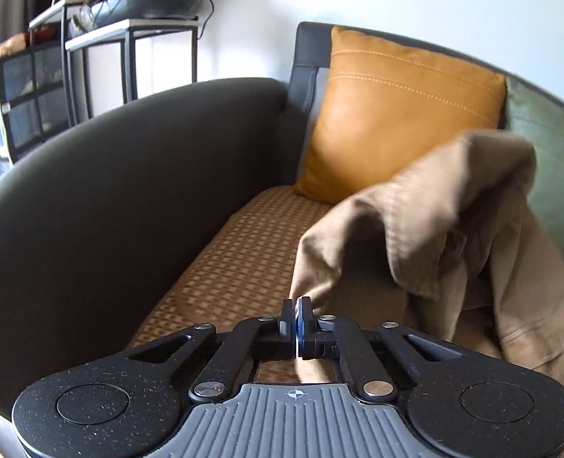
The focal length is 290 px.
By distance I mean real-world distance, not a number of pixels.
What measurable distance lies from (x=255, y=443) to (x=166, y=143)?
432 millimetres

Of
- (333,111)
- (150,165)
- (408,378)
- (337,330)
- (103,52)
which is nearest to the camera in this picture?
(408,378)

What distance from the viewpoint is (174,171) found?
16.28 inches

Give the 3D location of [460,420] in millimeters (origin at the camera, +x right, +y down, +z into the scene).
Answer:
(38, 41, 42)

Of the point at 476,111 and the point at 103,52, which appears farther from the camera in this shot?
the point at 103,52

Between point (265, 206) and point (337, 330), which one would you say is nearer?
point (337, 330)

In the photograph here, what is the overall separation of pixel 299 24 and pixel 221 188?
1.538ft

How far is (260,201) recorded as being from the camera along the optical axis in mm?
579

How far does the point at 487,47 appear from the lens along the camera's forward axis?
0.476m

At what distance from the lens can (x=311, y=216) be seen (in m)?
0.531

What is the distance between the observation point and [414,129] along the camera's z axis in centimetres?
46.4

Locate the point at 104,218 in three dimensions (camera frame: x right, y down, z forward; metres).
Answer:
(-0.212, -0.013, 0.299)

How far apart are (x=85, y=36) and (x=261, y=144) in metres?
0.569

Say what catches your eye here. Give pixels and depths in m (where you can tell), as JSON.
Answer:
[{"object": "black shelf", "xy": [127, 52]}, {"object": "brown woven cover", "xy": [224, 267], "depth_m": 0.401}, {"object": "dark sofa", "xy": [135, 176], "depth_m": 0.348}]

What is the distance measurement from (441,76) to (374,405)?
0.571m

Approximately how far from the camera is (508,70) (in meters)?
0.480

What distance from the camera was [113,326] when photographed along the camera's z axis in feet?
0.904

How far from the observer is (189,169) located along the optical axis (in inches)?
17.37
